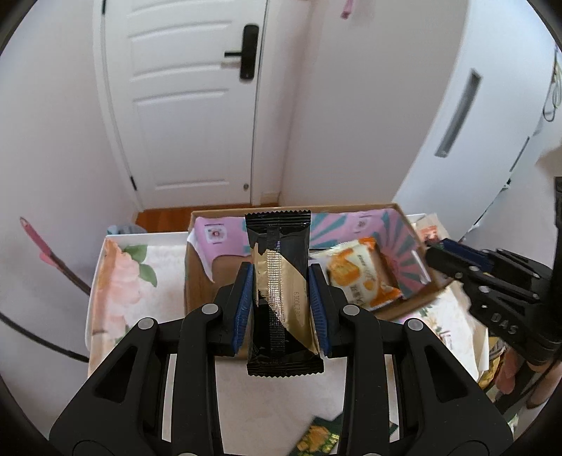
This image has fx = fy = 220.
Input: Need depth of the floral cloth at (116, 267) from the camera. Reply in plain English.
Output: The estimated depth of the floral cloth at (116, 267) from the camera is 28.1 cm.
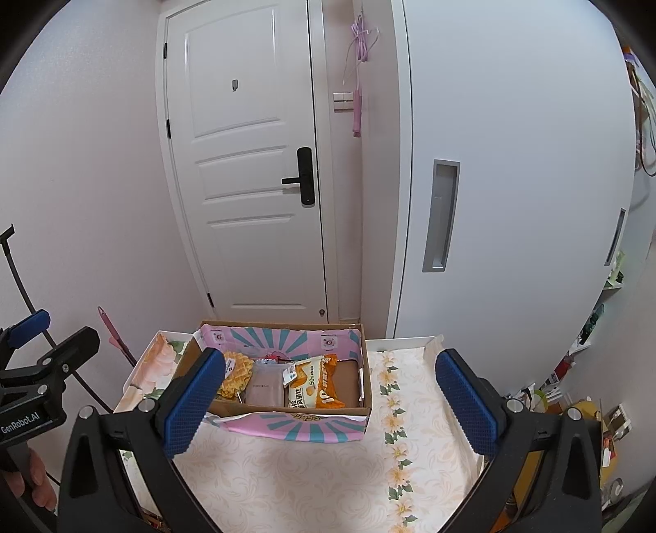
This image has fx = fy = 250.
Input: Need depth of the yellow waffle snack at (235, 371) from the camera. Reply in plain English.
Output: The estimated depth of the yellow waffle snack at (235, 371) from the camera is 39.1 cm.
